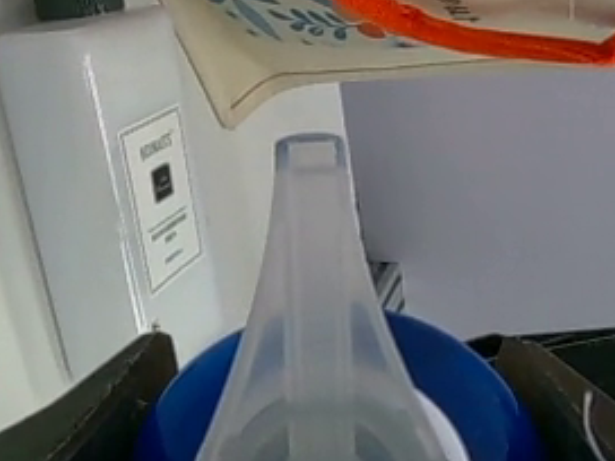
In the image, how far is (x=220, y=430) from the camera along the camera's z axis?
9.5cm

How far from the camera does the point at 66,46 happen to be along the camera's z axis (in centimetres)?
34.1

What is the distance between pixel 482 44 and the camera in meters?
0.381

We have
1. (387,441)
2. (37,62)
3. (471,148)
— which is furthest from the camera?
(471,148)

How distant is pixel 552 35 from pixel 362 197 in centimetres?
48.1

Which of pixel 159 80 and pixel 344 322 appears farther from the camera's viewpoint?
pixel 159 80

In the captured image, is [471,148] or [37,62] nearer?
[37,62]

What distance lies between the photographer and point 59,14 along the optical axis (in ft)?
1.167

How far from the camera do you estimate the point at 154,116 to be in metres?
0.383

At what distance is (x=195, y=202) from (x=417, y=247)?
47.0 cm

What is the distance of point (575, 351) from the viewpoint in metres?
0.188

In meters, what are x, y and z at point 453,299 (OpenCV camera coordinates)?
(0.145, 0.068, 0.868)

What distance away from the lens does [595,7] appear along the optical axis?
0.352 metres

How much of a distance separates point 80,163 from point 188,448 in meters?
0.269

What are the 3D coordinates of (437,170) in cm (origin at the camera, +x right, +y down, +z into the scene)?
(12.1, -5.5, 81.1)

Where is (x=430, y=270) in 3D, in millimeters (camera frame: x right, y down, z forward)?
(121, 39, 863)

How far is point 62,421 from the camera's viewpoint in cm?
10.0

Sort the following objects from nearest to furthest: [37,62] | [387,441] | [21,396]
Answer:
[387,441] → [37,62] → [21,396]

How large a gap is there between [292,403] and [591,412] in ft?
0.115

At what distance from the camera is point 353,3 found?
1.231ft

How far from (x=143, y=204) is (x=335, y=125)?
359 mm

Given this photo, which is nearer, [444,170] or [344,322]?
[344,322]

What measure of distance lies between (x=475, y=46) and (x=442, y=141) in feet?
1.367
